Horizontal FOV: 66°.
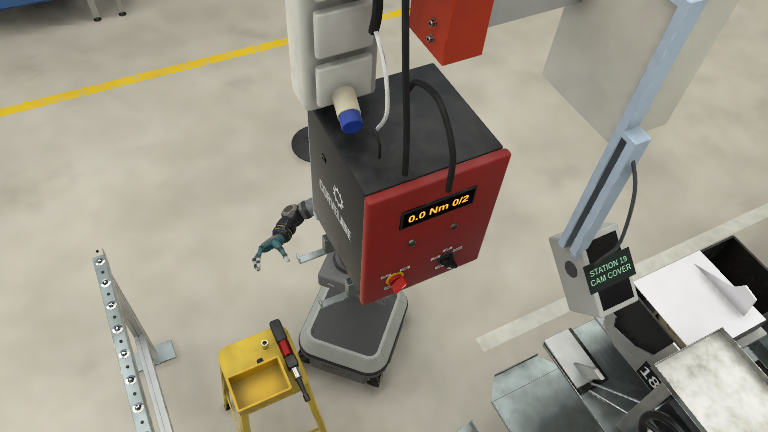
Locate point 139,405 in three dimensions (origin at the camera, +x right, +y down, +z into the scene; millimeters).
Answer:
(-805, 624, 1962)

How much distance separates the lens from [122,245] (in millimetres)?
3240

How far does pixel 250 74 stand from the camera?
414.8 cm

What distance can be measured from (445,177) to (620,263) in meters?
0.58

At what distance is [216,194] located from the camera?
11.448ft

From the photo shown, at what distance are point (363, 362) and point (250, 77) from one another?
2.33m

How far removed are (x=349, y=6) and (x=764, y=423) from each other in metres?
1.47

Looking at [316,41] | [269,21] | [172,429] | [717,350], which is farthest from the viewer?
[269,21]

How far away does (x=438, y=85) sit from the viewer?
1.26 meters

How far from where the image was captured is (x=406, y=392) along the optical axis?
283.1 centimetres

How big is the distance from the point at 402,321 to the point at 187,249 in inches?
49.75

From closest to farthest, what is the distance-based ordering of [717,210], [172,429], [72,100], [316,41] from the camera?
1. [316,41]
2. [172,429]
3. [717,210]
4. [72,100]

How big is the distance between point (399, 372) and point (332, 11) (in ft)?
7.28

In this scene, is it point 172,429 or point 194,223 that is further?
point 194,223

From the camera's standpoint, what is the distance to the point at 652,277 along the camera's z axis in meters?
1.95

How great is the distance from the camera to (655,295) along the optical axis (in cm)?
190.8

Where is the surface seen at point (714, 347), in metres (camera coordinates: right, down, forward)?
(0.922, 0.367, 1.663)

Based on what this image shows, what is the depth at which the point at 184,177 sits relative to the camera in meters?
3.55

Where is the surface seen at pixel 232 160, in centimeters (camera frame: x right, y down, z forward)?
(-93.0, -34.1, 365.7)

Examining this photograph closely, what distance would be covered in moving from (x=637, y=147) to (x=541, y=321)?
2.14 m

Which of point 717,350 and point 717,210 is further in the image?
point 717,210

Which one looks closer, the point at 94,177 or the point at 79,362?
the point at 79,362

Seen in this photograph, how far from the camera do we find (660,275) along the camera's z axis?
195.6 centimetres
